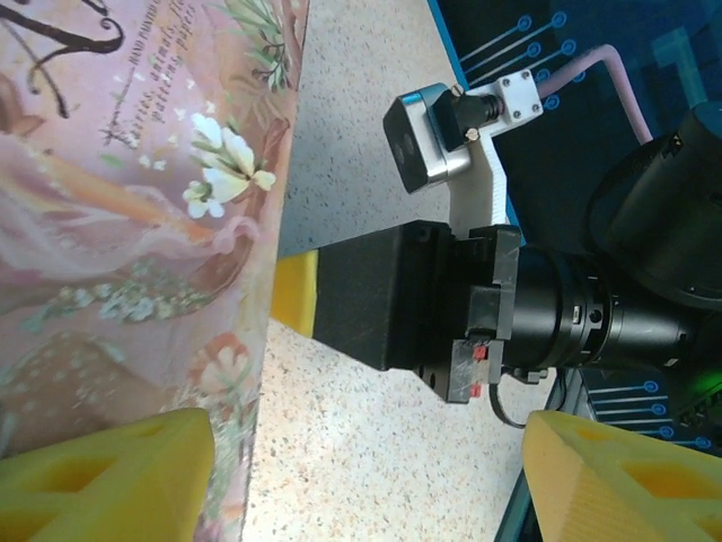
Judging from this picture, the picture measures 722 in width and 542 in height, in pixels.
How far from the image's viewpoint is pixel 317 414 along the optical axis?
0.255 meters

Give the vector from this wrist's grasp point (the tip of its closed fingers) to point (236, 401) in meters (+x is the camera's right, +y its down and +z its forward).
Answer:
(-0.037, 0.003, 0.031)

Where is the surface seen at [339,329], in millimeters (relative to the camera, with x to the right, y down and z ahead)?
(-9, 23, 175)

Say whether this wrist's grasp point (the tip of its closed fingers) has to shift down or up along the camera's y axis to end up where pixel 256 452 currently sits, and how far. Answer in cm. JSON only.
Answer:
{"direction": "down", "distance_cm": 5.7}

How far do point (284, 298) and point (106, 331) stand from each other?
0.081 meters

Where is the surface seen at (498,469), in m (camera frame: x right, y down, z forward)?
(0.127, 0.184, 0.404)

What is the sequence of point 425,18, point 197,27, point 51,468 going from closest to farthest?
point 51,468, point 197,27, point 425,18

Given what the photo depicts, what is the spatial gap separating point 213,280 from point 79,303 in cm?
3.7

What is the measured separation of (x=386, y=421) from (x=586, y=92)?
514 millimetres

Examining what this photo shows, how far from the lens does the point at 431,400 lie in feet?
1.145

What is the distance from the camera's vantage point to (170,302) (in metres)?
0.117

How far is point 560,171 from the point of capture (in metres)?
0.615

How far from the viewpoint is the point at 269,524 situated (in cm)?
21.4

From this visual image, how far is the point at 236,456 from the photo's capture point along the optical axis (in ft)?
0.391

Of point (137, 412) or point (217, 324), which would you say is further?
point (217, 324)

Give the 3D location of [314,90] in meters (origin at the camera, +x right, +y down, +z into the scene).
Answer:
(-0.036, -0.137, 0.334)

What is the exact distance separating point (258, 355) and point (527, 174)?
597 mm

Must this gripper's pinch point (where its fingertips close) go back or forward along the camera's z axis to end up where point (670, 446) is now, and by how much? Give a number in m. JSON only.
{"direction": "back", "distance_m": 0.021}

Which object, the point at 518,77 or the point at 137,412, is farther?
the point at 518,77

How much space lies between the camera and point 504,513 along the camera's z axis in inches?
15.45

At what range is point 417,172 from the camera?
0.665ft

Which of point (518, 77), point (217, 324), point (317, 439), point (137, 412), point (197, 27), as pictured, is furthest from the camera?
point (317, 439)

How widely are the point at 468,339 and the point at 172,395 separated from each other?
0.326 feet

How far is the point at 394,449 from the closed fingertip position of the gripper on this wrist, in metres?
0.225

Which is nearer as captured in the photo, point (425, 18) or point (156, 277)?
point (156, 277)

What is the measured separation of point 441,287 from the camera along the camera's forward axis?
0.598 ft

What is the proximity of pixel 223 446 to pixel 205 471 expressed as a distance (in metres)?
0.026
